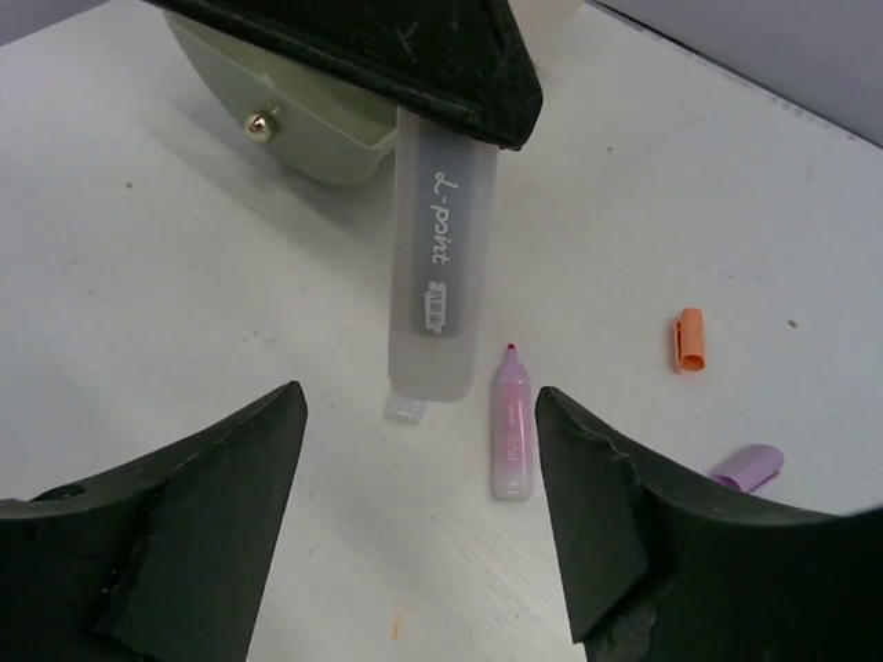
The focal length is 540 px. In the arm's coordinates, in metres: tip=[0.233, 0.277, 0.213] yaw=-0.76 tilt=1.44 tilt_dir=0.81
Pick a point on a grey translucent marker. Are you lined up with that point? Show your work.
Grey translucent marker: pixel (442, 264)
Going straight down, the gripper lands at: (418, 399)
Gap right in the image ≈ 0.005 m
Gap up in the image ≈ 0.019 m
Image right, in the arm's axes = (cos(yaw), sin(yaw)) = (cos(-0.76), sin(-0.76)) = (0.725, -0.689)
Image up, in the arm's axes = (-sin(yaw), cos(yaw)) = (0.689, 0.725)
Move = gap right × image right + gap up × image up = 0.005 × (0.725, -0.689) + 0.019 × (0.689, 0.725) = (0.017, 0.010) m
New position = tip + move = (0.233, 0.277) + (0.017, 0.010) = (0.250, 0.287) m
Length of the move = √(0.017² + 0.010²) = 0.01972 m
Lined up (within 0.02 m)? 0.01972 < 0.02, so yes
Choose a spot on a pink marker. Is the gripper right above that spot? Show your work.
Pink marker: pixel (511, 429)
Going straight down, the gripper lands at: (418, 399)
Gap right in the image ≈ 0.051 m
Gap up in the image ≈ 0.065 m (as if seen from straight overhead; perspective puts the point's pixel below the landing spot)
Image right, in the arm's axes = (cos(yaw), sin(yaw)) = (cos(-0.76), sin(-0.76)) = (0.725, -0.689)
Image up, in the arm's axes = (-sin(yaw), cos(yaw)) = (0.689, 0.725)
Move = gap right × image right + gap up × image up = 0.051 × (0.725, -0.689) + 0.065 × (0.689, 0.725) = (0.082, 0.012) m
New position = tip + move = (0.233, 0.277) + (0.082, 0.012) = (0.315, 0.289) m
Length of the move = √(0.082² + 0.012²) = 0.083 m
Lined up (within 0.02 m)? 0.083 ≥ 0.02, so no
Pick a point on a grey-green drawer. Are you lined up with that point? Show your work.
Grey-green drawer: pixel (297, 112)
Going straight down, the gripper lands at: (418, 399)
Gap right in the image ≈ -0.094 m
Gap up in the image ≈ 0.260 m
Image right, in the arm's axes = (cos(yaw), sin(yaw)) = (cos(-0.76), sin(-0.76)) = (0.725, -0.689)
Image up, in the arm's axes = (-sin(yaw), cos(yaw)) = (0.689, 0.725)
Move = gap right × image right + gap up × image up = -0.094 × (0.725, -0.689) + 0.260 × (0.689, 0.725) = (0.111, 0.253) m
New position = tip + move = (0.233, 0.277) + (0.111, 0.253) = (0.344, 0.530) m
Length of the move = √(0.111² + 0.253²) = 0.276 m
Lined up (within 0.02 m)? 0.276 ≥ 0.02, so no
